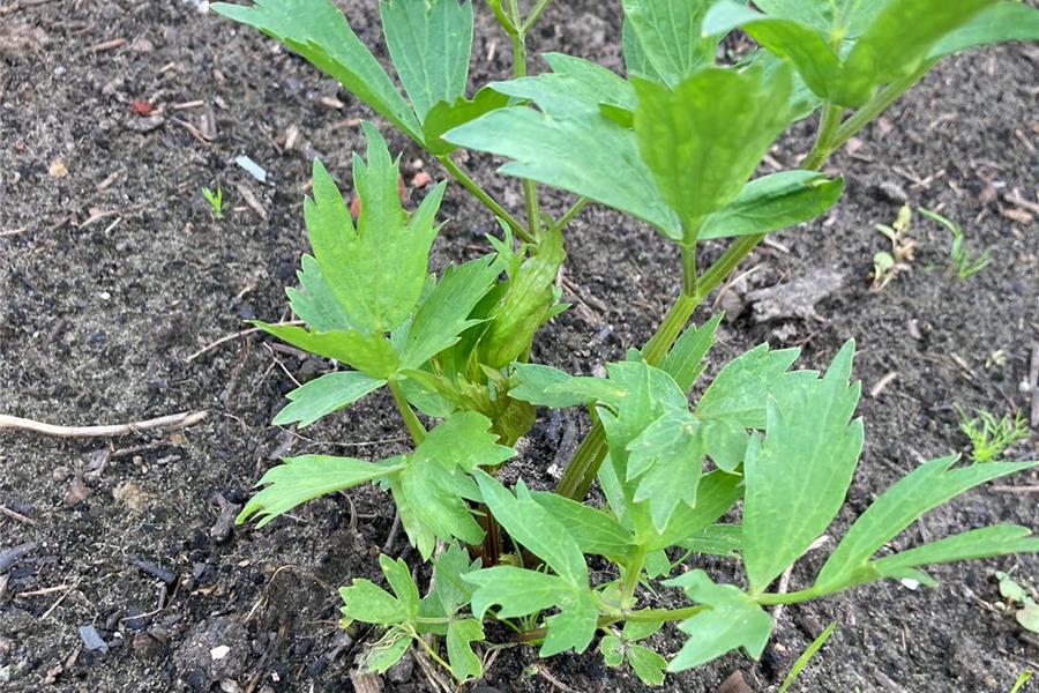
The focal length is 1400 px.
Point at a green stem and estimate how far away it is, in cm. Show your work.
Location: (722, 270)
Opposite edges: (555, 489), (926, 66)
Size in the image = √((926 − 555)² + (489 − 66)²) = 563 px
Real size ≈ 18.0 cm
Distance = focal length × real size ÷ size in the image = 1400 × 18.0 ÷ 563 = 44.8 cm
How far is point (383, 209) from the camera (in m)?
0.479
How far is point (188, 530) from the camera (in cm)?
58.3
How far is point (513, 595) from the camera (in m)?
0.441
